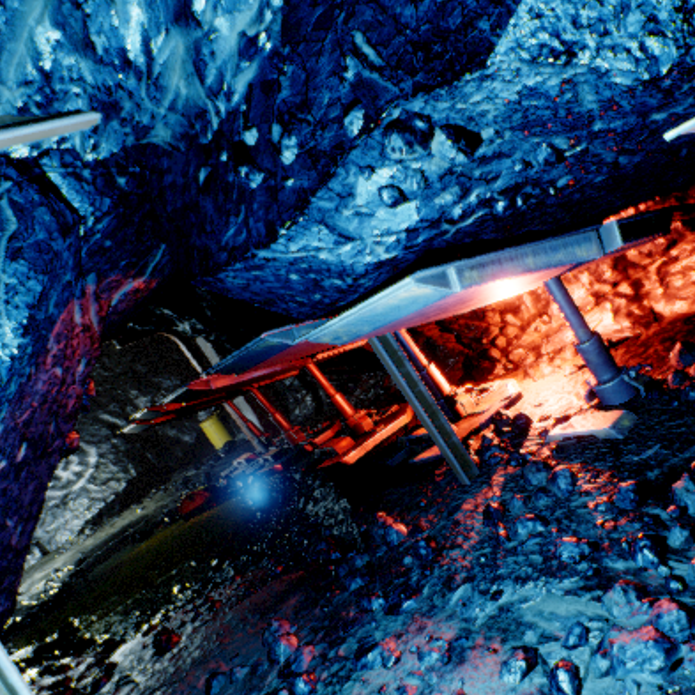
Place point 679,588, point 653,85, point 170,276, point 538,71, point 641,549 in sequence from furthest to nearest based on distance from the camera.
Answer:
1. point 170,276
2. point 641,549
3. point 679,588
4. point 538,71
5. point 653,85

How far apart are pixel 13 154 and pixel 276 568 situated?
4731 millimetres

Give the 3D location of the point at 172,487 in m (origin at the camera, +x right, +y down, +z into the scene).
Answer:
(-5.13, 4.32, 17.56)

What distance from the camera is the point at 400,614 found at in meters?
4.10

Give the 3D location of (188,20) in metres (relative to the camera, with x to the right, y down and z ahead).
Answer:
(-0.66, -1.41, 2.89)

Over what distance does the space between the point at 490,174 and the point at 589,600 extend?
2514 mm

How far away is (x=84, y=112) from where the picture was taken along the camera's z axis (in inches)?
130

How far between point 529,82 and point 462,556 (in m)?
3.39

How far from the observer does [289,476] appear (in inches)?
440

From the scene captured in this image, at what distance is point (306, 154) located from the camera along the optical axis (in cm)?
292

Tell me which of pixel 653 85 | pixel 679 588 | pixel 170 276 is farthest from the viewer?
pixel 170 276

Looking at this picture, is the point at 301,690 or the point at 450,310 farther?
the point at 450,310

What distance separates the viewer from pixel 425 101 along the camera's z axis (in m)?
2.44

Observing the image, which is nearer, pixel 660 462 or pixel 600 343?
pixel 660 462

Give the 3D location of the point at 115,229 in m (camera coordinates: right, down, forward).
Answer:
(-1.44, -0.71, 4.08)

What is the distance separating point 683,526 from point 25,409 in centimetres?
402

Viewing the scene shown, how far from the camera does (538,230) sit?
3952 mm

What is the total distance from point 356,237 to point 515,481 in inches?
111

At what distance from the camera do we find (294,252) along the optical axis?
3.33m

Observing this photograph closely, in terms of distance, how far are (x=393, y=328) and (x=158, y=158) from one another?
6.62ft

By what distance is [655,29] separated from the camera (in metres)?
1.84

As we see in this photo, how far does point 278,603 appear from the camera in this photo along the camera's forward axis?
5.50 m

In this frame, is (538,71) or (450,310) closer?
(538,71)
